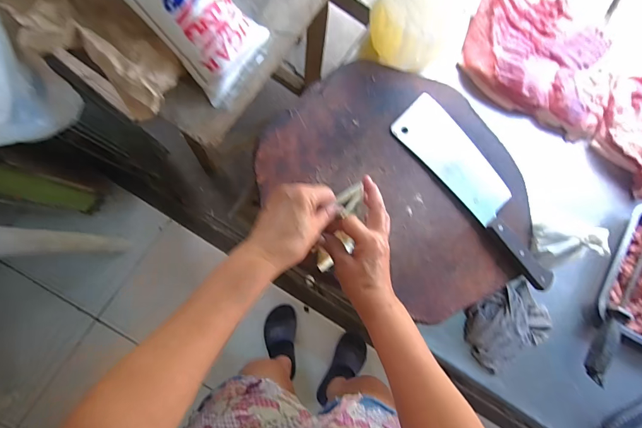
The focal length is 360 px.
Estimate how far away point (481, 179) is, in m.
0.58
